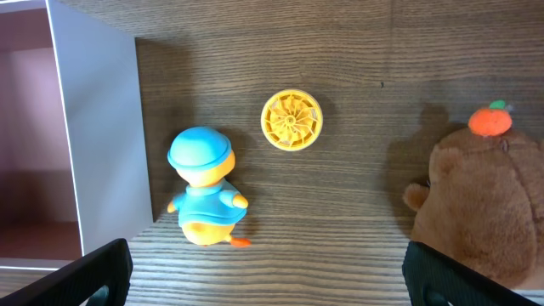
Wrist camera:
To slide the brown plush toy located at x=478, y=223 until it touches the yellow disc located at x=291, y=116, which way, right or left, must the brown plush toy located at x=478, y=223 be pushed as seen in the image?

Left.

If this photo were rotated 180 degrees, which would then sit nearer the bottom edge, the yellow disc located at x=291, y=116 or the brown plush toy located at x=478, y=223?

The yellow disc.

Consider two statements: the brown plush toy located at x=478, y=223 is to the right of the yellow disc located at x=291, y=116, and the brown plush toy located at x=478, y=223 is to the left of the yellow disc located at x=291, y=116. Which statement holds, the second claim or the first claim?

The first claim.

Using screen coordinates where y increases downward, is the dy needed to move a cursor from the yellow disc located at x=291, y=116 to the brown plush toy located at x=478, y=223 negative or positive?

Positive.

